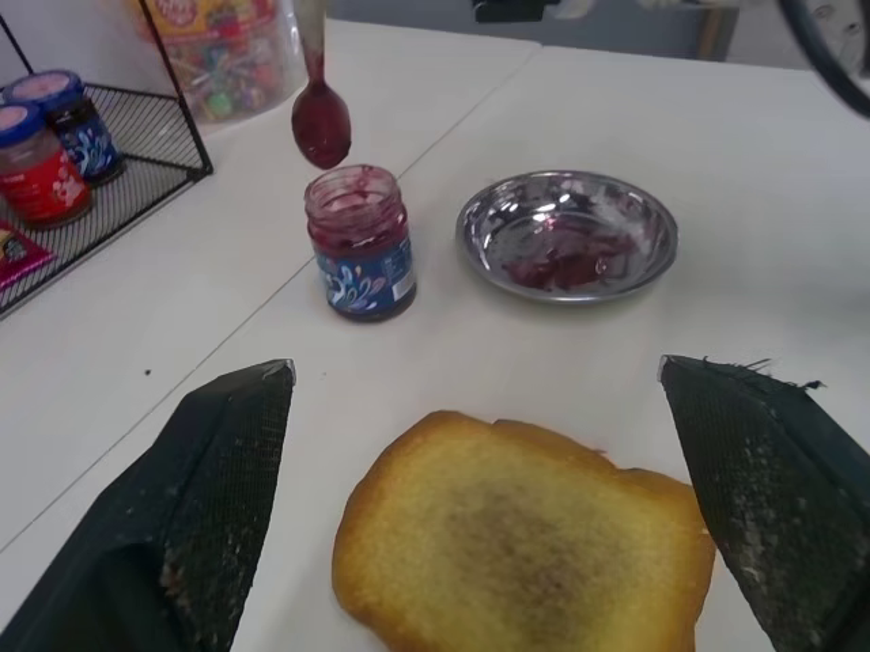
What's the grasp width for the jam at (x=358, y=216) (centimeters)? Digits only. 5
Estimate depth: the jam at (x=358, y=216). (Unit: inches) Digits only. 11
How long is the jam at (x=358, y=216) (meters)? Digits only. 0.09
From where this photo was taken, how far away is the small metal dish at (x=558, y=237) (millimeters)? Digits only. 370
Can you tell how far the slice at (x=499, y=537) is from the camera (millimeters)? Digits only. 215
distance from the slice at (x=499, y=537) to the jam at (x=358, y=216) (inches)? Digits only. 7
